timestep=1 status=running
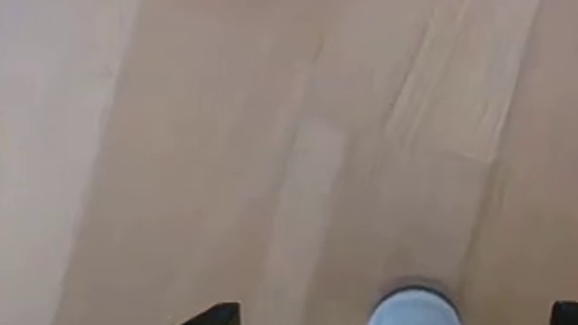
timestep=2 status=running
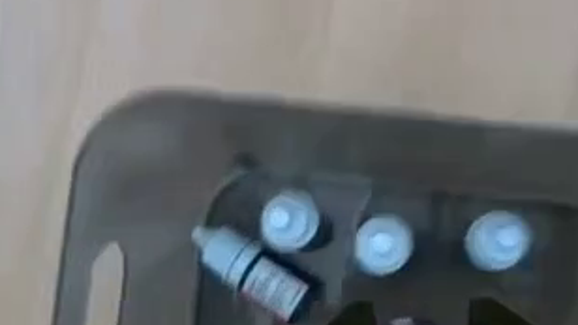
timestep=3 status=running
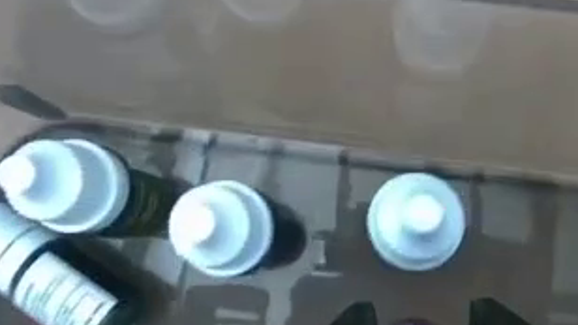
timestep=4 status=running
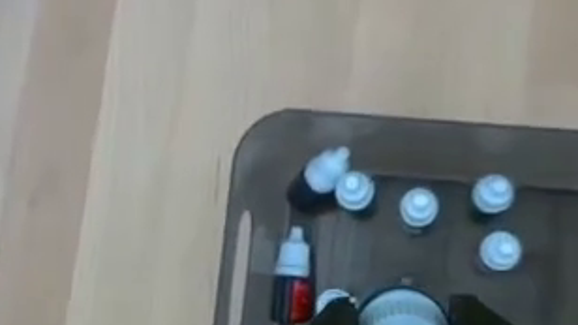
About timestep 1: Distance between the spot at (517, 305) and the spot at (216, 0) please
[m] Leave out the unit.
0.102
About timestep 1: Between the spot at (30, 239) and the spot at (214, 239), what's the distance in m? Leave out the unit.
0.048
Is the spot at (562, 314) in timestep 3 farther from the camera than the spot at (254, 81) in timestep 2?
No.
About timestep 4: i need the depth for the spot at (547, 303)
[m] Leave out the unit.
0.298
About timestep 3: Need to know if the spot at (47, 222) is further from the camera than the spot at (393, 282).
No.
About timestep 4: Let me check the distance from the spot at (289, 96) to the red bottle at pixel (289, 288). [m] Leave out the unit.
0.109
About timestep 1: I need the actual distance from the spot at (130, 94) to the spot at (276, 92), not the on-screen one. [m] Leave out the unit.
0.037
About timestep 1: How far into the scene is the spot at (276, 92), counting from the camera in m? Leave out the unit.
0.149
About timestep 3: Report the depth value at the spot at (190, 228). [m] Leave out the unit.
0.105
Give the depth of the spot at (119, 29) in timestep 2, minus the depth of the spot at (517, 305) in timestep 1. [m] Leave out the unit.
0.123
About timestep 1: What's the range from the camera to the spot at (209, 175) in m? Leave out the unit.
0.150
